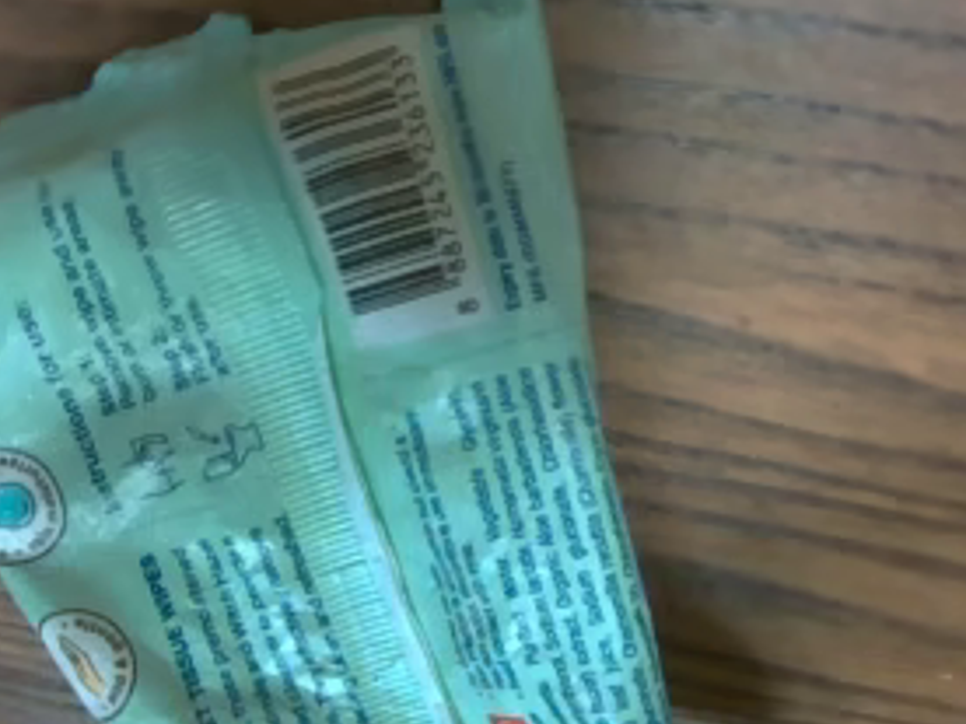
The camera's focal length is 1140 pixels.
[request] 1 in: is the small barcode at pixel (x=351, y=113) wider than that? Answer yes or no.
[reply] No
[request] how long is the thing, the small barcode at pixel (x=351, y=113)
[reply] 1.0 in
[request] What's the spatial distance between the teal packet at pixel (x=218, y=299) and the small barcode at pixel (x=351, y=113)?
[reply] 0.9 in
